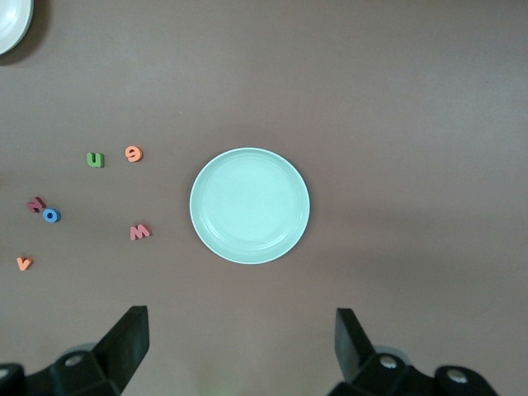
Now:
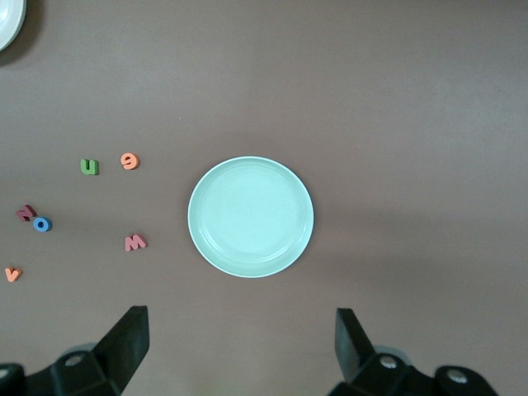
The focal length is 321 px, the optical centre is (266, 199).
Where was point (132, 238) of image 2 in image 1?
[137, 227]
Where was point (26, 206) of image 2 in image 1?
[36, 198]
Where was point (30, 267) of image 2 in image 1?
[40, 257]
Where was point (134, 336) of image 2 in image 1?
on the gripper
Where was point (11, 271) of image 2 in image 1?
[23, 261]
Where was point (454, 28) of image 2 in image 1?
[443, 22]
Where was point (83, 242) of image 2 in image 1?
[90, 232]
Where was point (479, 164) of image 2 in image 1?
[469, 153]
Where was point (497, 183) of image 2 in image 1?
[487, 171]
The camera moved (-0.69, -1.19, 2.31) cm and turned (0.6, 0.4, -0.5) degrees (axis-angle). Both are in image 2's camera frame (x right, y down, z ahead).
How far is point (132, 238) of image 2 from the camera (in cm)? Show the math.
Same point in image 1: (137, 227)
Lens distortion: small
With the camera's turn undone = (137, 227) rotated by (-0.6, -0.4, 0.5) degrees = (134, 229)
Disparity in y = 229 - 238 = -9 px, too small to triangulate
Estimated depth: about 54.1 cm
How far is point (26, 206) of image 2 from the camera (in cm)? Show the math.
Same point in image 1: (36, 198)
Lens distortion: small
With the camera's turn undone = (36, 198) rotated by (-0.6, -0.4, 0.5) degrees = (33, 199)
Disparity in x = 33 - 26 = 7 px, too small to triangulate
Estimated depth: about 53.3 cm
